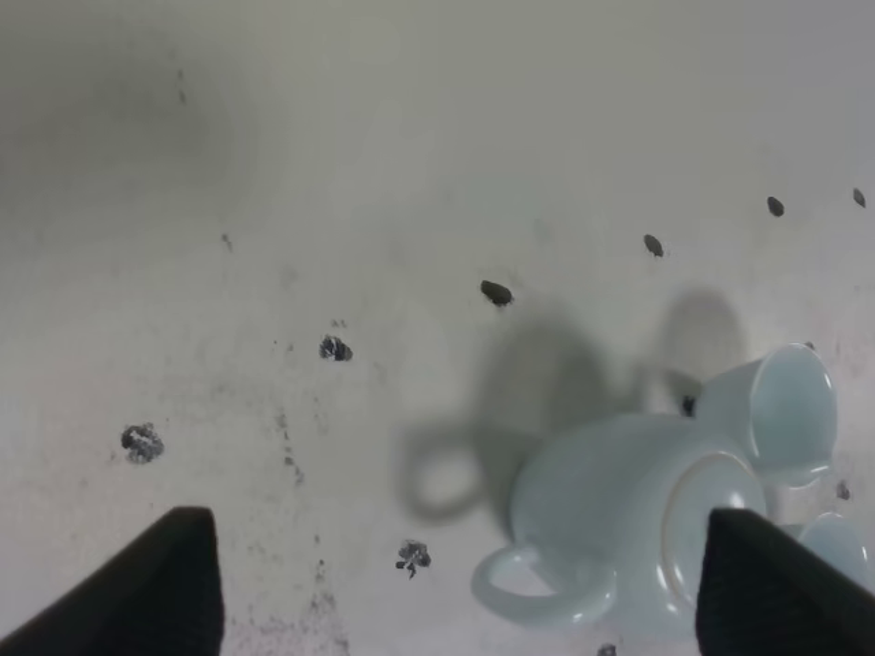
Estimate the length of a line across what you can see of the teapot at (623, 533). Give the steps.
True size: about 7.3 cm
Opposite edges: (583, 622), (676, 417)
Size in the image = sqrt((676 - 583)^2 + (622 - 417)^2) = 225 px
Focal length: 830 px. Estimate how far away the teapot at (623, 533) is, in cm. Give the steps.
Depth = focal length * true size / size in the image = 830 * 7.3 / 225 = 26.9 cm
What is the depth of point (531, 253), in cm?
32.1
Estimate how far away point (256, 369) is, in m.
0.256
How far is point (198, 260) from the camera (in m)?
0.248
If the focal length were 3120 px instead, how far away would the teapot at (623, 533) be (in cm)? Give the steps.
Depth = focal length * true size / size in the image = 3120 * 7.3 / 225 = 101.2 cm
